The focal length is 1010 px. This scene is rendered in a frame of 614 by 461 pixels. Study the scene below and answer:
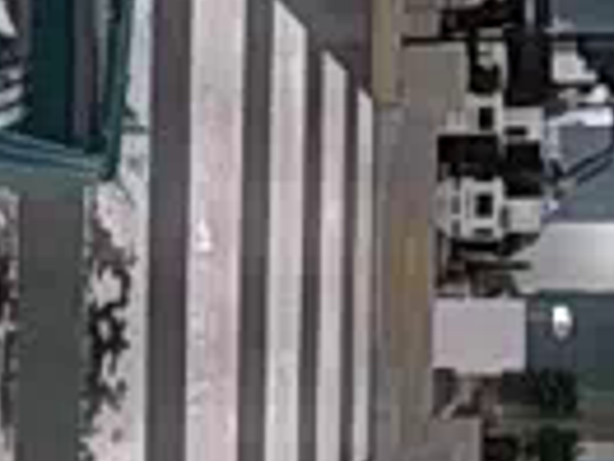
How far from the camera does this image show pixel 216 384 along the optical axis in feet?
11.176

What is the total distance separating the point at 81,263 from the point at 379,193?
433.7 cm

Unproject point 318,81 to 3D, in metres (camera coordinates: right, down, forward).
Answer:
(0.045, -0.712, 4.942)

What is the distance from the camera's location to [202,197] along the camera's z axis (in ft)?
10.733

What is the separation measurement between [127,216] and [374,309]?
3.921 meters

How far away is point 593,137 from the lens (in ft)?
45.871

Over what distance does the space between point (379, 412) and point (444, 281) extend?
2.879m

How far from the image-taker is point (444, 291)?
900.3 centimetres

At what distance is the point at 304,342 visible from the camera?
4.666 metres

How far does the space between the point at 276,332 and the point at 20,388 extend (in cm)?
211.7

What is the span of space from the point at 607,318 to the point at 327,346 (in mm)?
9698

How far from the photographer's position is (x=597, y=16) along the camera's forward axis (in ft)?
47.220

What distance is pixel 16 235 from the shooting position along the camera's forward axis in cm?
209.6

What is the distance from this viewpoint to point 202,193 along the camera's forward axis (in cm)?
327.1

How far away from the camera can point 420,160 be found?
764.6 cm

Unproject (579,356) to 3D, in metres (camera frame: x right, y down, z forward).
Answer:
(3.686, 1.738, 14.010)

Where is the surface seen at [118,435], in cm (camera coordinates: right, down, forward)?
(-49.8, 54.1, 260.3)
